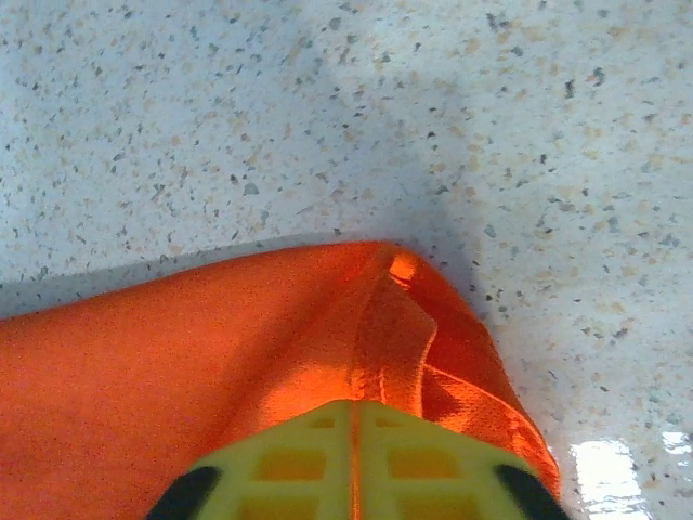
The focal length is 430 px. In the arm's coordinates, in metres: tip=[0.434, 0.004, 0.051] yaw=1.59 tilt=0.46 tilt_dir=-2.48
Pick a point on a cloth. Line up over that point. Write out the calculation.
Cloth: pixel (126, 384)
Where the gripper would land: (390, 365)
Gap right in the picture ≈ -0.094 m
Gap up in the picture ≈ -0.012 m
Picture right, in the arm's axes = (cos(yaw), sin(yaw)) = (cos(1.59), sin(1.59)) = (-0.019, 1.000)
Picture up, in the arm's axes = (-sin(yaw), cos(yaw)) = (-1.000, -0.019)
Move = gap right · picture right + gap up · picture up = -0.094 · (-0.019, 1.000) + (-0.012) · (-1.000, -0.019) = (0.014, -0.094) m
New position = tip + move = (0.434, 0.004) + (0.014, -0.094) = (0.448, -0.090) m
Distance to move = √(0.014² + (-0.094)²) = 0.095 m
Lined up already (within 0.02 m)? 0.095 ≥ 0.02, so no
